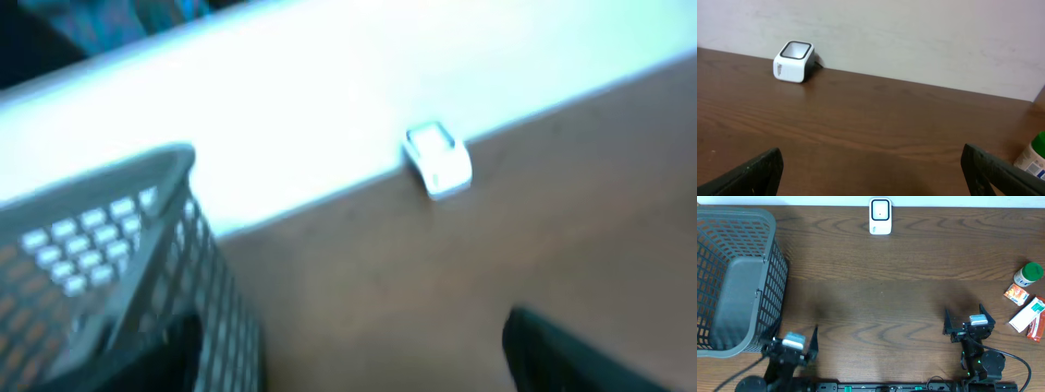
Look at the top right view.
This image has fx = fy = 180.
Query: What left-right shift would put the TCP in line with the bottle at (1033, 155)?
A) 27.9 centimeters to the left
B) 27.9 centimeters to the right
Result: B
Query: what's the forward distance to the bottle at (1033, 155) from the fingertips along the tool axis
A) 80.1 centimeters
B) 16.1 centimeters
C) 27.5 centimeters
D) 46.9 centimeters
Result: B
